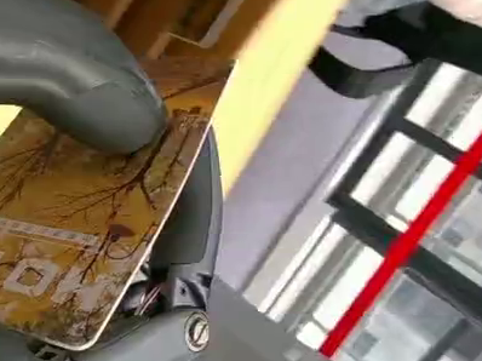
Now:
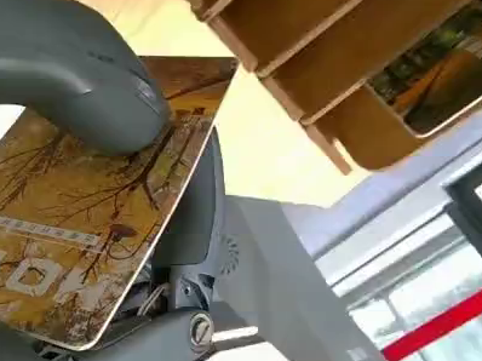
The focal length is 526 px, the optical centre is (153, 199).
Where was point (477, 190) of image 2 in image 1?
[353, 196]
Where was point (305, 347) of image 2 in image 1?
out of view
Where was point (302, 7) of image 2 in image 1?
out of view
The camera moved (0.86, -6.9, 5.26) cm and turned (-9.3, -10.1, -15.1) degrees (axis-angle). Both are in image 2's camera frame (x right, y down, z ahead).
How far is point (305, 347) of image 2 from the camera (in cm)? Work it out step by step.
Match in image 1: out of view, so can't triangulate
Depth ≈ 110.5 cm
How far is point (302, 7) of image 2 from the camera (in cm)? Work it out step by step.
Match in image 1: out of view, so can't triangulate
Depth ≈ 14.8 cm
